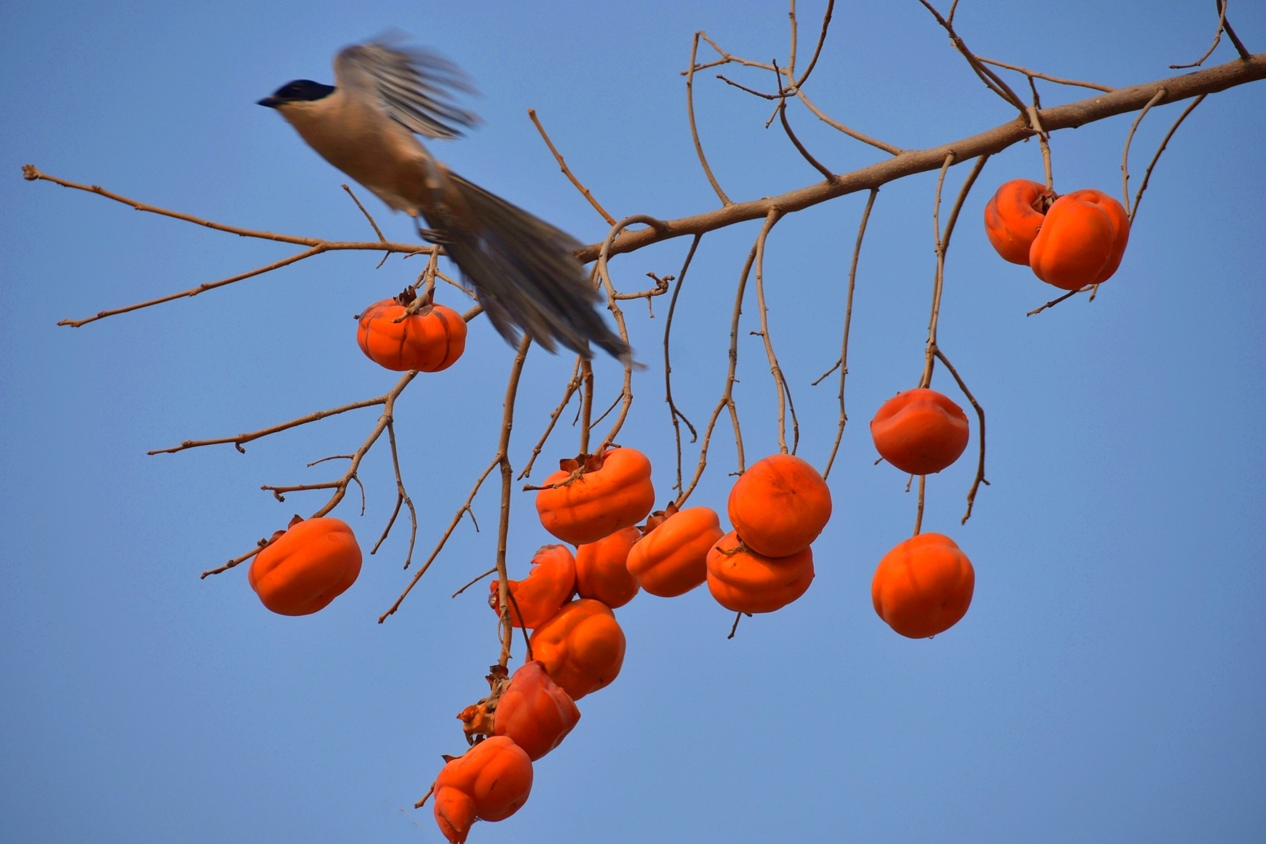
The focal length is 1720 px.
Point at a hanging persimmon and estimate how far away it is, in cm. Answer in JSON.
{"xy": [596, 495], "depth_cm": 91.9}
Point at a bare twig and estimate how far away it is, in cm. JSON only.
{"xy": [847, 325], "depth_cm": 93.0}
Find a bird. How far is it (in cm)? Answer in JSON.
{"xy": [443, 198], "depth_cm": 107.8}
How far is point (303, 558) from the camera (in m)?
0.957
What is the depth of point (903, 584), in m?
0.891
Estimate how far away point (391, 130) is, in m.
1.063
